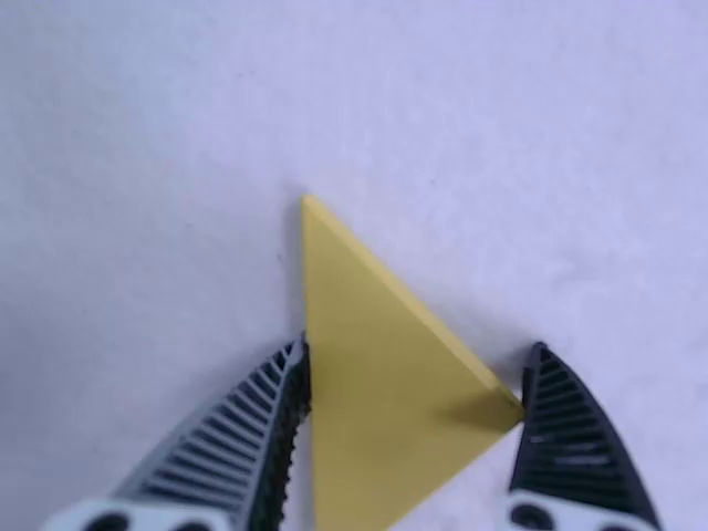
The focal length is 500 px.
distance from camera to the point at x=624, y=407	112mm.
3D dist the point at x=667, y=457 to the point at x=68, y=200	147mm.
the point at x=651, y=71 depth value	96mm.
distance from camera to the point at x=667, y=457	114mm.
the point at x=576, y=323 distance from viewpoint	108mm.
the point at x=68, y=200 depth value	111mm.
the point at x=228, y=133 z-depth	105mm.
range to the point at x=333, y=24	99mm.
